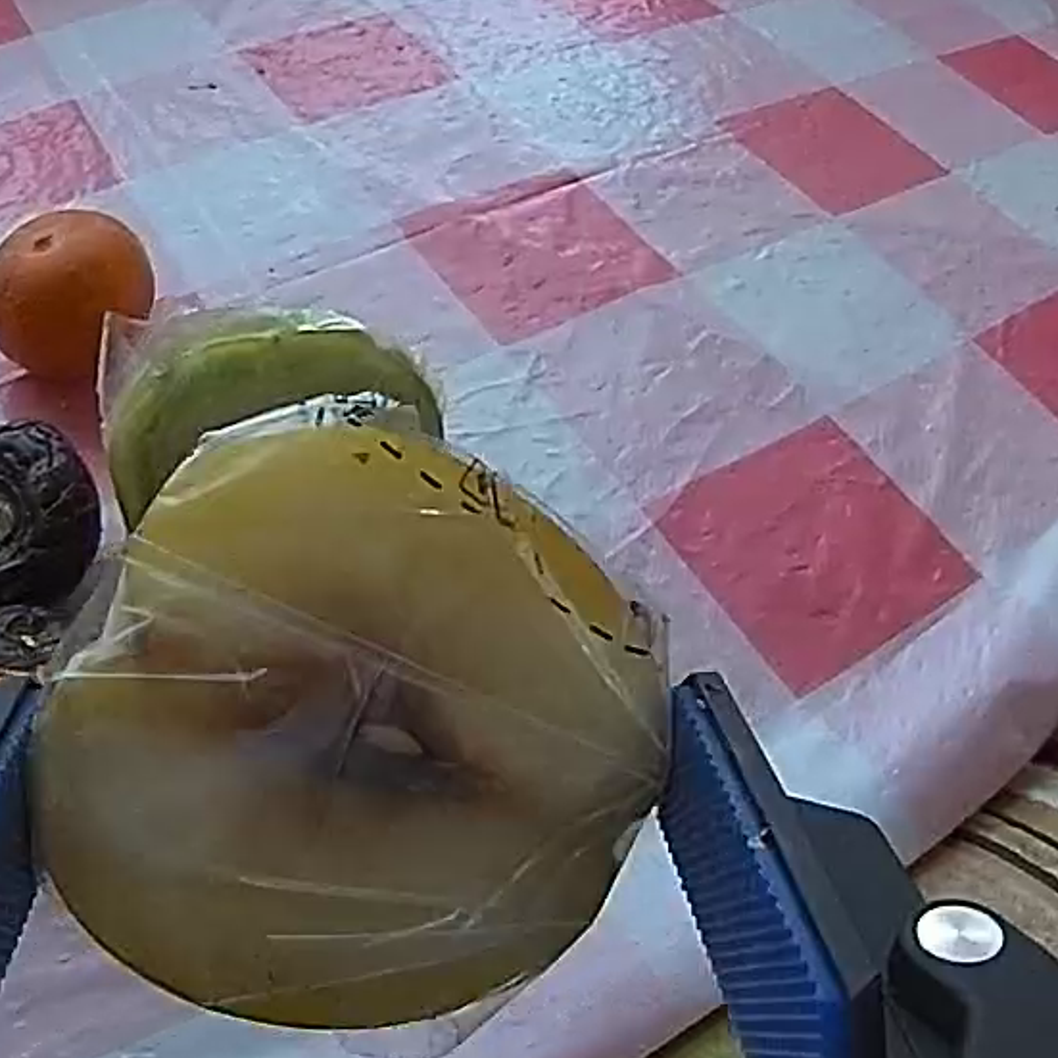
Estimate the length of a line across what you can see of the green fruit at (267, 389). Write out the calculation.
Actual size ≈ 5.5 cm
Edge pixels: (107, 436), (400, 352)
Apparent size = √((400 - 107)² + (436 - 352)²) = 305 px
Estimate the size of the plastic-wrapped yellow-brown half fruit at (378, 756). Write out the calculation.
Actual size ≈ 5.6 cm
Edge pixels: (108, 612), (611, 881)
Apparent size = √((611 - 108)² + (881 - 612)²) = 570 px
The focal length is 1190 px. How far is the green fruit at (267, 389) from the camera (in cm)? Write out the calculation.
Distance from the camera = focal length · actual size / apparent size = 1190 · 5.5 / 305 = 21.5 cm
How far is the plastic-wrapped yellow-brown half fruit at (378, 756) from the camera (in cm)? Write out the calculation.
Distance from the camera = focal length · actual size / apparent size = 1190 · 5.6 / 570 = 11.7 cm
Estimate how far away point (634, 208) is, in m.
0.321
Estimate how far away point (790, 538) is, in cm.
24.1
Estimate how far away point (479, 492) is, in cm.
12.1
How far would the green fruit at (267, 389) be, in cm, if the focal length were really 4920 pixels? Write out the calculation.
Distance from the camera = focal length · actual size / apparent size = 4920 · 5.5 / 305 = 88.7 cm
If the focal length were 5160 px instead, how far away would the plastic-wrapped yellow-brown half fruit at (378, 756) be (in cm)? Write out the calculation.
Distance from the camera = focal length · actual size / apparent size = 5160 · 5.6 / 570 = 50.7 cm
